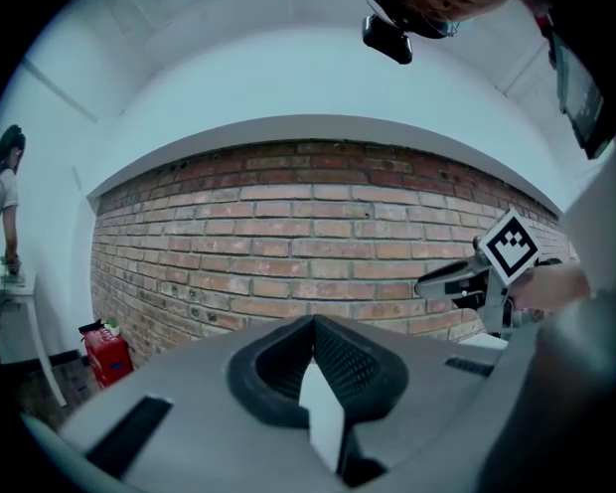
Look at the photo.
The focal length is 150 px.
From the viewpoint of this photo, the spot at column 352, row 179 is 17.1 inches away.
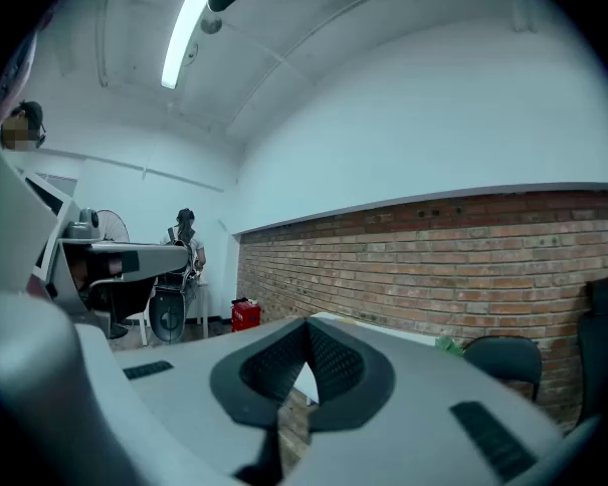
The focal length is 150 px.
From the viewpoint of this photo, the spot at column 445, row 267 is 21.9 inches away.
